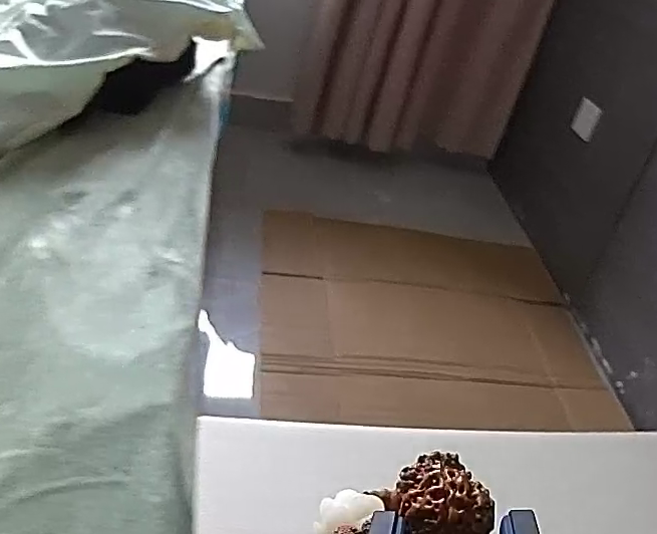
the spot at pixel 251,94 or the spot at pixel 646,401 in front:
The spot at pixel 646,401.
closer to viewer the spot at pixel 501,346 vs the spot at pixel 425,123:
The spot at pixel 501,346.
relative depth the spot at pixel 347,39 wrt the spot at pixel 591,231:
0.23 metres.
distance from the spot at pixel 501,346 to the spot at pixel 175,483:
0.93 metres.
true distance the spot at pixel 347,39 to the spot at pixel 646,401:
1.09 metres.
